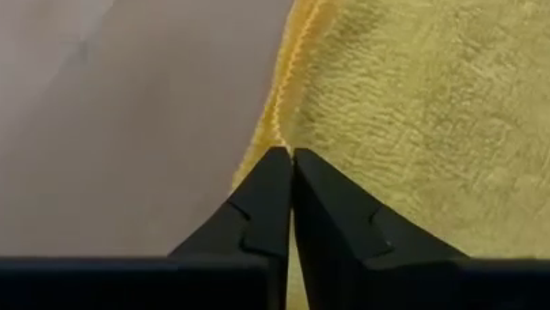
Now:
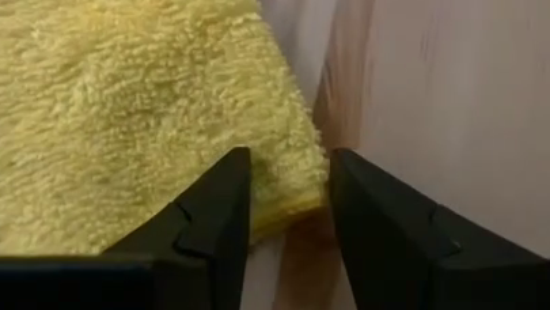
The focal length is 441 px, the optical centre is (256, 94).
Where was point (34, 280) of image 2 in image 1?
on the gripper
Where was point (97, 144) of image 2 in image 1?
out of view
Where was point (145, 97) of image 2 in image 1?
out of view
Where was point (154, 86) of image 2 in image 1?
out of view
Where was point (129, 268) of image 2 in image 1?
on the gripper
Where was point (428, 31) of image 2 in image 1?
out of view
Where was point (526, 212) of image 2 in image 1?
out of view
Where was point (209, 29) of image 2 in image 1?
out of view
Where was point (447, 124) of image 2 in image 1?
out of view
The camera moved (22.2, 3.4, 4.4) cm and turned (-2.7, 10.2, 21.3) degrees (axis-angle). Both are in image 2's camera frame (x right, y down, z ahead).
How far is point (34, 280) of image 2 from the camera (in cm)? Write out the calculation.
Same point in image 1: it moves with the camera, so can't triangulate
Estimated depth ≈ 3.4 cm
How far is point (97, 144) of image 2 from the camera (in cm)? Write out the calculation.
Same point in image 1: out of view, so can't triangulate
Estimated depth ≈ 10.9 cm
